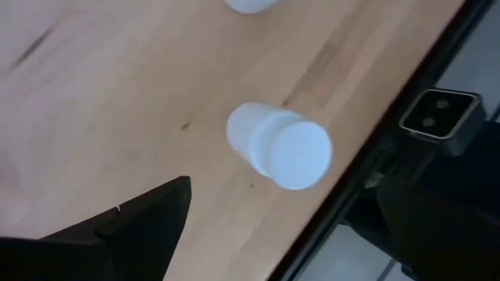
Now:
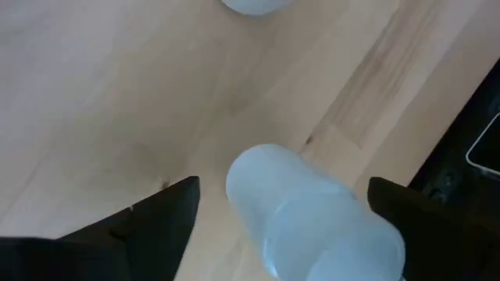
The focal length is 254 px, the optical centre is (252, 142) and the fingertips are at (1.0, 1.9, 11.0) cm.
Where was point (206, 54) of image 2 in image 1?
[215, 39]
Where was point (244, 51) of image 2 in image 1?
[241, 39]
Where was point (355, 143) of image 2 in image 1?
[319, 107]
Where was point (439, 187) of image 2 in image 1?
[383, 148]
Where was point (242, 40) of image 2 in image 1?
[241, 31]
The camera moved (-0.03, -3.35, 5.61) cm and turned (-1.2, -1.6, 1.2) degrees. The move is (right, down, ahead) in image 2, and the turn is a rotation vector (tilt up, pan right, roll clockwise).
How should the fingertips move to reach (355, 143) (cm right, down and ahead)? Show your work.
Match in image 1: (319, 107)
Lens distortion: small
Corrected for the turn = (319, 107) rotated by (1.2, 1.6, -1.2) degrees = (326, 100)
Parallax in y = 100 - 143 = -43 px
Pixels from centre = 100 - 142 = -42 px
Depth = (focal length × move down - pixels from centre × move ahead) / parallax = (254 × (-3.35) - (-42) × 5.61) / (-43) = (-850.9 - (-235.62)) / (-43) = -615.28 / (-43) = 14.3 cm
Right of the camera = (x - centre x) × depth / focal length = (355 - 252) × 14.3 / 254 = 5.8 cm
Down from the camera = (y - centre y) × depth / focal length = (143 - 142) × 14.3 / 254 = 0.1 cm
Offset = (right, down, depth) - fingertips = (5.8, 0.1, 14.3) - (1.0, 1.9, 11.0) = (4.8, -1.8, 3.3) cm
Is that point where the fingertips would close? no
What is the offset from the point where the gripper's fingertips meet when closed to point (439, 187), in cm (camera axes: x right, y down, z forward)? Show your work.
Match in image 1: (383, 148)
Lens distortion: small
Corrected for the turn = (383, 148) rotated by (1.2, 1.6, -1.2) degrees = (392, 140)
Parallax in x = 392 - 439 = -47 px
Pixels from centre = 392 - 252 = 140 px
Depth = (focal length × move right - pixels from centre × move ahead) / parallax = (254 × (-0.03) - 140 × 5.61) / (-47) = (-7.62 - 785.4) / (-47) = -793.02 / (-47) = 16.9 cm
Right of the camera ≈ 12.6 cm
Down from the camera ≈ 3.0 cm
Offset = (right, down, depth) - fingertips = (12.6, 3.0, 16.9) - (1.0, 1.9, 11.0) = (11.6, 1.1, 5.9) cm
Is that point where the fingertips would close? no
